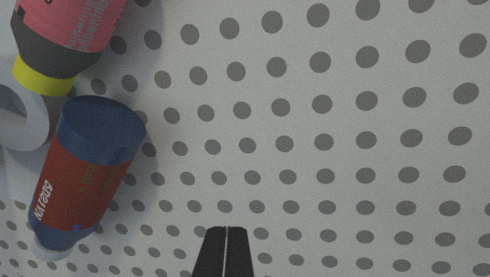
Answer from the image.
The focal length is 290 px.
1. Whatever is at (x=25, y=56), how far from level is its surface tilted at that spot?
26 deg
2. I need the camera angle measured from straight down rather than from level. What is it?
27 deg
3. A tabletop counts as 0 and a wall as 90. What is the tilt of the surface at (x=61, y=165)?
8 deg
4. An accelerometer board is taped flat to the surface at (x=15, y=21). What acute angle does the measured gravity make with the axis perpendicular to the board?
27 deg
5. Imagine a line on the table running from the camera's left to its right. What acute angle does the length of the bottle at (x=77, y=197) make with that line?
57 deg
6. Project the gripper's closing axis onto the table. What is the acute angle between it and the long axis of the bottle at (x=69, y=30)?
52 deg
